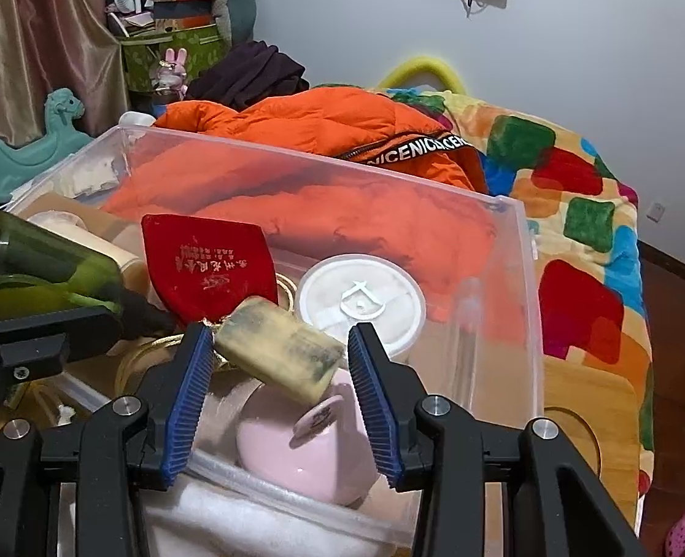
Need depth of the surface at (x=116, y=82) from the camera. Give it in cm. About 142 centimetres from the camera.
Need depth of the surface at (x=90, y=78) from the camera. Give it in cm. About 133 centimetres from the camera.
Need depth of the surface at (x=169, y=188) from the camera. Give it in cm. About 23 centimetres from the camera.
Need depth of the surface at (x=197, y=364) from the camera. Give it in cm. About 9 centimetres from the camera.
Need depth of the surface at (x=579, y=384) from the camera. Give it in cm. About 20 centimetres from the camera.
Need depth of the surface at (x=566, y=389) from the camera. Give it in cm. About 20 centimetres from the camera.
